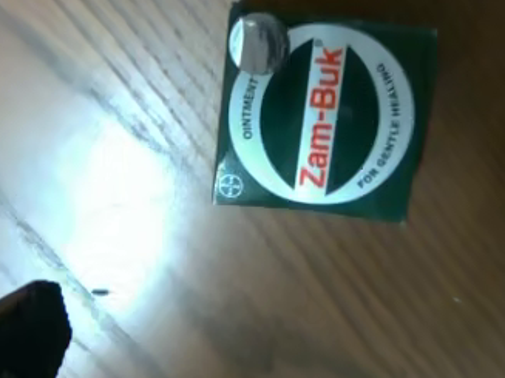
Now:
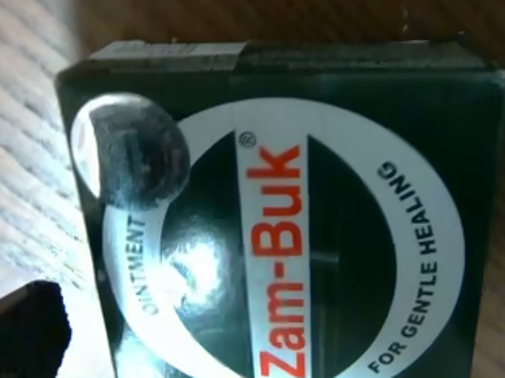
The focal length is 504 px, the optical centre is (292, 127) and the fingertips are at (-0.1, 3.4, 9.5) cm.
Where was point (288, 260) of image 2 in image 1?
[326, 110]
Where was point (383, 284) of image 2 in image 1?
[371, 131]
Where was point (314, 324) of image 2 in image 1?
[333, 152]
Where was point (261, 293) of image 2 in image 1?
[309, 129]
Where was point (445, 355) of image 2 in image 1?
[398, 181]
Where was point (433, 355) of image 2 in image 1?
[392, 180]
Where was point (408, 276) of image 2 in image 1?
[384, 128]
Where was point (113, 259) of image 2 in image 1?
[235, 102]
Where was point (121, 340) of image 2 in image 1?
[224, 156]
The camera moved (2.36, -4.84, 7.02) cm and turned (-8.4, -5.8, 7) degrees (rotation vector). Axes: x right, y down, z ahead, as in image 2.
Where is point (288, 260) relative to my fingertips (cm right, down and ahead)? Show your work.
Same point in image 1: (326, 110)
Lens distortion: small
With the camera's turn undone = (326, 110) rotated by (8.4, 5.8, -7) degrees = (372, 27)
Shift in y = 27 - 260 = -233 px
Pixels from centre = 27 - 127 = -100 px
Depth = (focal length * move down - pixels from centre * move ahead) / shift = (504 * (-4.84) - (-100) * 7.02) / (-233) = (-2439.36 - (-702)) / (-233) = -1737.36 / (-233) = 7.5 cm
Right of the camera = (x - centre x) * depth / focal length = (288 - 292) * 7.5 / 504 = -0.1 cm
Down from the camera = (y - centre y) * depth / focal length = (260 - 127) * 7.5 / 504 = 2.0 cm
From the fingertips = (right, down, depth) - fingertips = (-0.1, 2.0, 7.5) - (-0.1, 3.4, 9.5) = (0.0, -1.4, -2.0) cm
Between the fingers? no
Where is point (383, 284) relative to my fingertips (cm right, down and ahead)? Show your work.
Same point in image 1: (371, 131)
Lens distortion: small
With the camera's turn undone = (371, 131) rotated by (8.4, 5.8, -7) degrees = (421, 43)
Shift in y = 43 - 284 = -241 px
Pixels from centre = 43 - 127 = -84 px
Depth = (focal length * move down - pixels from centre * move ahead) / shift = (504 * (-4.84) - (-84) * 7.02) / (-241) = (-2439.36 - (-589.68)) / (-241) = -1849.68 / (-241) = 7.7 cm
Right of the camera = (x - centre x) * depth / focal length = (383 - 292) * 7.7 / 504 = 1.4 cm
Down from the camera = (y - centre y) * depth / focal length = (284 - 127) * 7.7 / 504 = 2.4 cm
From the fingertips = (right, down, depth) - fingertips = (1.4, 2.4, 7.7) - (-0.1, 3.4, 9.5) = (1.5, -1.0, -1.8) cm
Between the fingers? maybe
